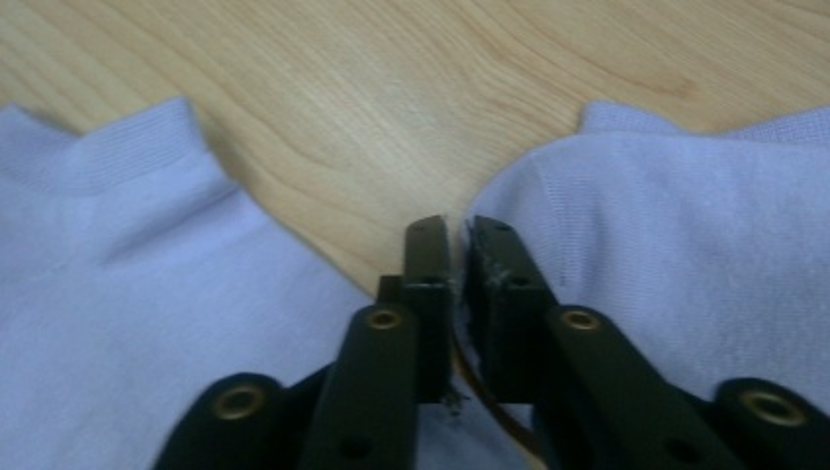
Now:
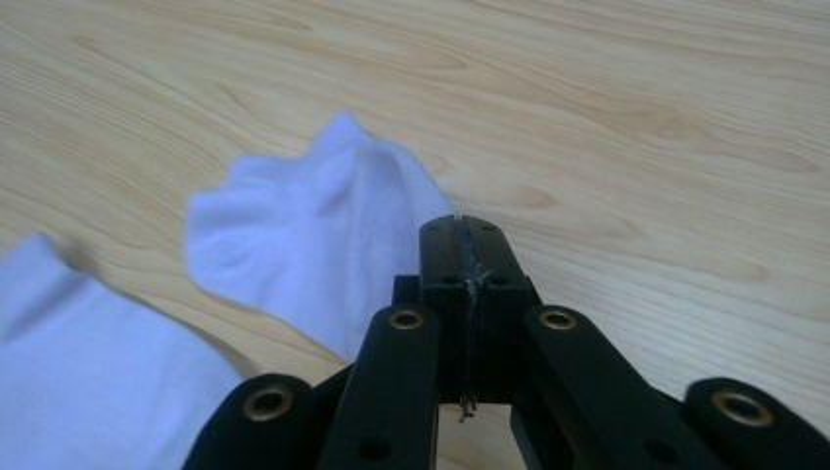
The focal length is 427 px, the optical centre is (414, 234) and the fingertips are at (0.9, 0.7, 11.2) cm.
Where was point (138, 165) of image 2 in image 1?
[321, 26]
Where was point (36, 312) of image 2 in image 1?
[161, 229]
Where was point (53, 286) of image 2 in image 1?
[196, 198]
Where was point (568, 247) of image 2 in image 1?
out of view
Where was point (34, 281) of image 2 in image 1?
[170, 181]
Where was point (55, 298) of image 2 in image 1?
[193, 215]
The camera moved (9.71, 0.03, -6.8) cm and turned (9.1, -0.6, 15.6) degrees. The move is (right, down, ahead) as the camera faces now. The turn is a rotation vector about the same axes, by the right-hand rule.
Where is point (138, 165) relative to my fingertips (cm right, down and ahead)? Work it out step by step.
Same point in image 1: (321, 26)
Lens distortion: small
Corrected for the turn = (321, 26) rotated by (-9.1, 0.6, -15.6) degrees = (290, 134)
Parallax in x = 290 - 138 = 152 px
Pixels from centre = 290 - 414 = -124 px
Depth = (focal length * move right - pixels from centre * move ahead) / parallax = (427 * 9.71 - (-124) * (-6.8)) / 152 = (4146.17 - 843.2) / 152 = 3302.97 / 152 = 21.7 cm
Right of the camera = (x - centre x) * depth / focal length = (138 - 414) * 21.7 / 427 = -14.0 cm
Down from the camera = (y - centre y) * depth / focal length = (165 - 234) * 21.7 / 427 = -3.5 cm
From the fingertips = (right, down, depth) - fingertips = (-14.0, -3.5, 21.7) - (0.9, 0.7, 11.2) = (-14.9, -4.2, 10.5) cm
Between the fingers? no
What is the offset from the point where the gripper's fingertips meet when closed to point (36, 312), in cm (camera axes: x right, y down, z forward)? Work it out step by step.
Same point in image 1: (161, 229)
Lens distortion: small
Corrected for the turn = (161, 229) rotated by (-9.1, 0.6, -15.6) degrees = (178, 366)
Parallax in x = 178 - 36 = 142 px
Pixels from centre = 178 - 414 = -236 px
Depth = (focal length * move right - pixels from centre * move ahead) / parallax = (427 * 9.71 - (-236) * (-6.8)) / 142 = (4146.17 - 1604.8) / 142 = 2541.37 / 142 = 17.9 cm
Right of the camera ≈ -16.0 cm
Down from the camera ≈ 3.3 cm
From the fingertips = (right, down, depth) - fingertips = (-16.0, 3.3, 17.9) - (0.9, 0.7, 11.2) = (-16.9, 2.6, 6.7) cm
Between the fingers? no
